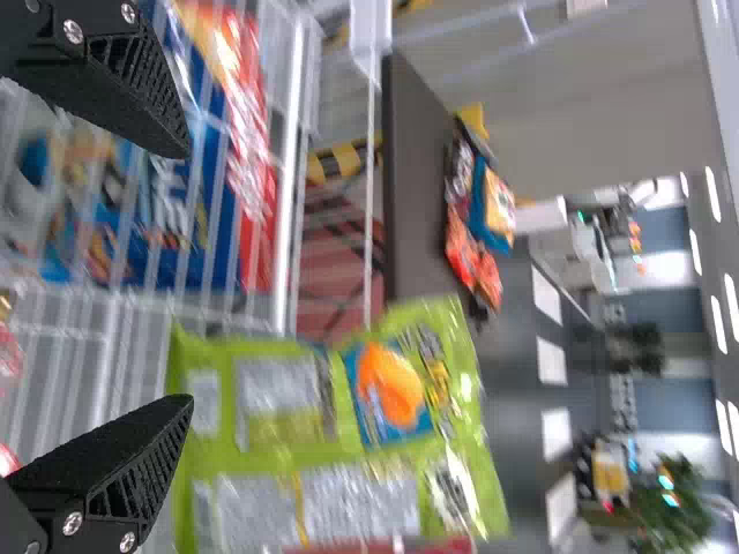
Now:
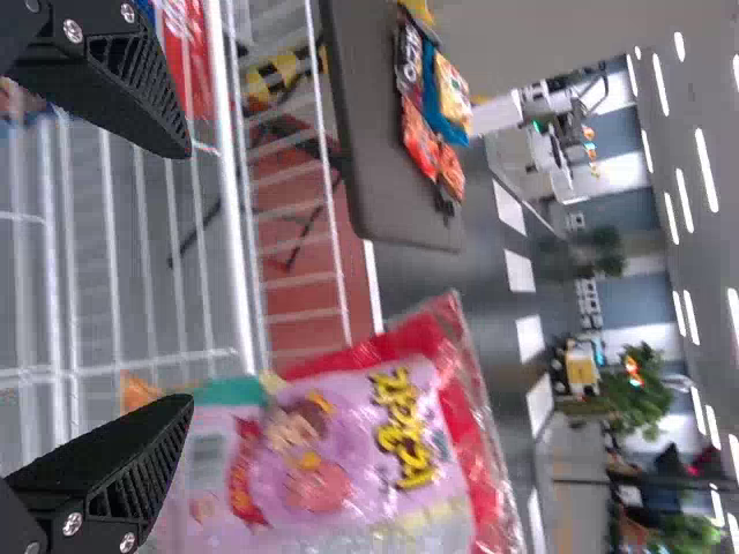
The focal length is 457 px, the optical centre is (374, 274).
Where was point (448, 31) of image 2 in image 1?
[500, 142]
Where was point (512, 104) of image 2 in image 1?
[557, 208]
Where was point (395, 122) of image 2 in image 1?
[439, 232]
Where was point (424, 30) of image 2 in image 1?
[477, 145]
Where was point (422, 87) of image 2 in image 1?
[469, 198]
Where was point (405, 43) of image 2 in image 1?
[457, 157]
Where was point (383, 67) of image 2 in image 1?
[434, 179]
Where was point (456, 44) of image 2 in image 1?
[509, 156]
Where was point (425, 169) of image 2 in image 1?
[464, 278]
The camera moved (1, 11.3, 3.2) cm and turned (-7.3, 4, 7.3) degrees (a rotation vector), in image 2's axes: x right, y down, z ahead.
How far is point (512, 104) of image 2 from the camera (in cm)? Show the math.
In image 1: (557, 208)
Lens distortion: small
Without the rotation = (557, 208) rotated by (7.3, -4, -7.3) degrees = (512, 129)
Parallax in y = 129 - 104 = 25 px
Pixels from centre = 129 - 274 = -145 px
Depth = (focal length · move down - pixels from centre · move ahead) / parallax = (457 · 11.3 - (-145) · 3.2) / 25 = (5164.1 - (-464)) / 25 = 5628.1 / 25 = 225.1 cm
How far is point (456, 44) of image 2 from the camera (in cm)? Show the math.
In image 1: (509, 156)
Lens distortion: small
Without the rotation = (509, 156) rotated by (7.3, -4, -7.3) degrees = (460, 79)
Parallax in y = 79 - 44 = 35 px
Pixels from centre = 79 - 274 = -195 px
Depth = (focal length · move down - pixels from centre · move ahead) / parallax = (457 · 11.3 - (-195) · 3.2) / 35 = (5164.1 - (-624)) / 35 = 5788.1 / 35 = 165.4 cm
